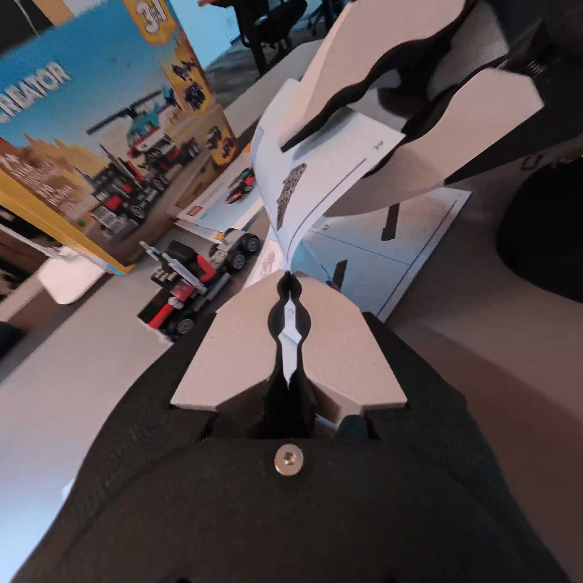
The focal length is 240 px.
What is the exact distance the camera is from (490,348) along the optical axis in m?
0.149

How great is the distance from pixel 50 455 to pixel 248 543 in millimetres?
285

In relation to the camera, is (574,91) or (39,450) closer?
(574,91)

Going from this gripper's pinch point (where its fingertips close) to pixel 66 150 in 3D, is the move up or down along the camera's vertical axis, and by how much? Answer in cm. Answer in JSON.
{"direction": "up", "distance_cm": 12.9}

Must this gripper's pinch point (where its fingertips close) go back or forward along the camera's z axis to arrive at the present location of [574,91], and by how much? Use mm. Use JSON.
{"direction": "back", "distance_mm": 51}

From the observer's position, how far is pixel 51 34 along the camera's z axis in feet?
0.689

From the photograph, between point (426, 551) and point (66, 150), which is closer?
point (426, 551)

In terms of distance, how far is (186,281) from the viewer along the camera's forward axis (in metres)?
0.214

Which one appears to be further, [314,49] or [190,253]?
[314,49]

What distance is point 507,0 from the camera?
0.093m

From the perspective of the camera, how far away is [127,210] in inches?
11.74

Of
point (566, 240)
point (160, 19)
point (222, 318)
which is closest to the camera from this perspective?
point (222, 318)

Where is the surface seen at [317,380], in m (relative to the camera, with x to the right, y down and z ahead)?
(0.007, 0.025, 0.069)

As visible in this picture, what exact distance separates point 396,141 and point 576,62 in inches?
2.90

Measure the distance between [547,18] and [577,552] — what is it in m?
0.206

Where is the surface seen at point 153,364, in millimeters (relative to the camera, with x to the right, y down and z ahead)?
(-42, 22, 75)

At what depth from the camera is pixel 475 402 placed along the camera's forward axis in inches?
5.42

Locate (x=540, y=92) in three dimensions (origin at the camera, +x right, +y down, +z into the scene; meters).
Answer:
(0.096, -0.076, 0.094)

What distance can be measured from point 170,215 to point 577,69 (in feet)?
1.223

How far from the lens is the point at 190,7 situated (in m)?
3.421

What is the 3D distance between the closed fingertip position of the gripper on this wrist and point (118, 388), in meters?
0.206

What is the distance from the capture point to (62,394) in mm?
247

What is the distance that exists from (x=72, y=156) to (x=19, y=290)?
0.307 meters

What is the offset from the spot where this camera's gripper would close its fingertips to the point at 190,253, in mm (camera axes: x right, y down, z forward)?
(-85, -22, 65)

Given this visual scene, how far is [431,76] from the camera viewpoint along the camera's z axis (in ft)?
0.385

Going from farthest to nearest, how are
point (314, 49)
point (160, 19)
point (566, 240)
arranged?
point (314, 49) > point (160, 19) > point (566, 240)

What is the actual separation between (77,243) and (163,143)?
156 mm
